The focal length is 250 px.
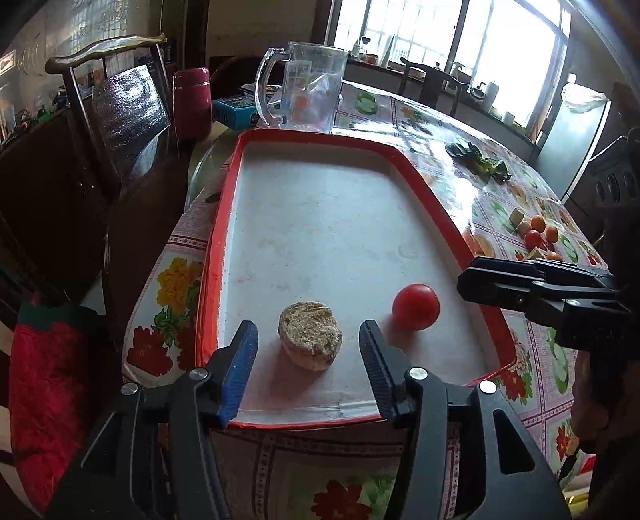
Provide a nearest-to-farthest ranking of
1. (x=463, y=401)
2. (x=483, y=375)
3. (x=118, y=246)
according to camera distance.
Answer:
(x=463, y=401), (x=483, y=375), (x=118, y=246)

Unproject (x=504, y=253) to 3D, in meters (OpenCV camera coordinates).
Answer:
(0.254, -0.011, 0.244)

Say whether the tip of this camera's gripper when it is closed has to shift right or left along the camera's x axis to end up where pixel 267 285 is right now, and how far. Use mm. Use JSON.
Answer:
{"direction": "left", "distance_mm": 27}

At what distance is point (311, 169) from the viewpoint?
27.0cm

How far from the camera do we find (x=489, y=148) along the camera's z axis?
46.7cm

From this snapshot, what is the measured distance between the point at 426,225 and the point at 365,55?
1662 millimetres

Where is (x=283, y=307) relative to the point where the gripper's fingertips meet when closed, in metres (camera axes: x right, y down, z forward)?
(-0.016, -0.005, 0.030)

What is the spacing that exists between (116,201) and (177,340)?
9.72 inches

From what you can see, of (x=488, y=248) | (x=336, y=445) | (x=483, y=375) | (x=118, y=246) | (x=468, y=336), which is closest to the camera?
(x=336, y=445)

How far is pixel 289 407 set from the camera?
0.119m

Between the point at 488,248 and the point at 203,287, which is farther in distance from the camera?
the point at 488,248

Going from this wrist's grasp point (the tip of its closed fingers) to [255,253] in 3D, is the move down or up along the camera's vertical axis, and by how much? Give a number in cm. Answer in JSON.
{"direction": "up", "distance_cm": 4.2}

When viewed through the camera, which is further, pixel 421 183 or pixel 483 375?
pixel 421 183

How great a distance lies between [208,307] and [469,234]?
28.7 centimetres

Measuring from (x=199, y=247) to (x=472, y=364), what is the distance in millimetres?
235

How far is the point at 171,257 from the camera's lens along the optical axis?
6.90 inches

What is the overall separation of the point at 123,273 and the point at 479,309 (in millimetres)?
323

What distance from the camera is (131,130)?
0.426 m

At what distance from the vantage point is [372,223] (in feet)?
0.750

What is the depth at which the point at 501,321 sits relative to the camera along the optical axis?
0.468ft

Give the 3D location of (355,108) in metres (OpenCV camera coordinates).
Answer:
(0.095, -0.307, 0.417)

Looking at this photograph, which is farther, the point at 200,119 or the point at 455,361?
the point at 200,119

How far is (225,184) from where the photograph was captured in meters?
0.186

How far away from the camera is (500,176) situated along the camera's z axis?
1.313 ft

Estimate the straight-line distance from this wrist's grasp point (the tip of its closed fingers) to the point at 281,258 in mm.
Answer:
70

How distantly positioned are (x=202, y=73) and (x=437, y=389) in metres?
0.476

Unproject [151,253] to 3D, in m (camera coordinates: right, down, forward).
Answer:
(-0.153, -0.008, 0.207)
